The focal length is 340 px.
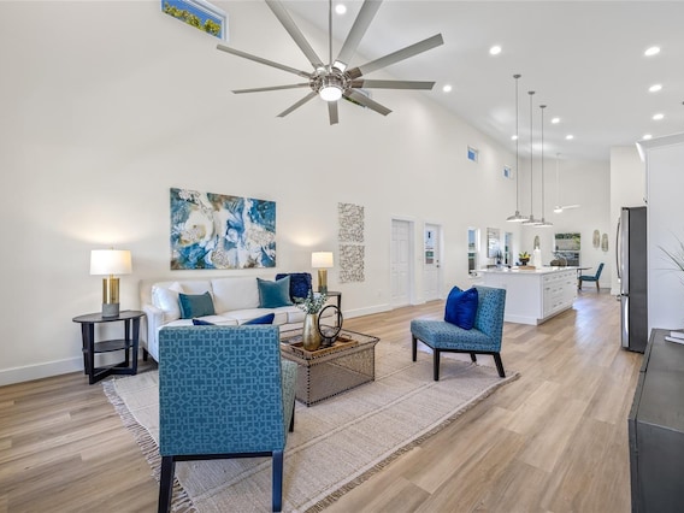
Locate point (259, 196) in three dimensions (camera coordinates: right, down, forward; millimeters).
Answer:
(-1261, -906, 5085)

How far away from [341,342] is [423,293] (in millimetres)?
5636

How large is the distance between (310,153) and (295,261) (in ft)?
6.23

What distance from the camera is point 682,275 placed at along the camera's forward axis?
10.9 ft

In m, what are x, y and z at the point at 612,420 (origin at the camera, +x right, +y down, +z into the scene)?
(1.98, 1.21, 2.53)

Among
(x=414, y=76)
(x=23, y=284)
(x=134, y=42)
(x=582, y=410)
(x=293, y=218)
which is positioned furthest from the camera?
(x=414, y=76)

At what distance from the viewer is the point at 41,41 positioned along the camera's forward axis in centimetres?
332

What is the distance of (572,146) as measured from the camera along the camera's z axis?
36.1 feet

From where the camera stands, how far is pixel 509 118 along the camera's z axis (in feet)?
30.6

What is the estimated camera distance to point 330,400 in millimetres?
2805

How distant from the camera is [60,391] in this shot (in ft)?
9.76

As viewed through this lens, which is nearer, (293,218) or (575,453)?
(575,453)

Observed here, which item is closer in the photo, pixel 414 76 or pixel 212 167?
pixel 212 167

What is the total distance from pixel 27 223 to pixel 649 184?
6.20m

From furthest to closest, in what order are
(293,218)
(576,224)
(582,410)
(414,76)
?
(576,224)
(414,76)
(293,218)
(582,410)

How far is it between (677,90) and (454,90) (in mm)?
4356

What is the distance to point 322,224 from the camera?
598 cm

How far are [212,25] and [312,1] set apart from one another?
5.61 ft

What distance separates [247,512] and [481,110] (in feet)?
32.2

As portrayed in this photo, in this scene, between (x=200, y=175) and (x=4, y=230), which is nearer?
(x=4, y=230)

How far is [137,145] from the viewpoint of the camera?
3909 millimetres

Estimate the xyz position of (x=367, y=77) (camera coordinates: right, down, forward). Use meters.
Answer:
(0.54, -3.84, 7.25)

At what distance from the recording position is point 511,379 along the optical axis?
10.8 feet
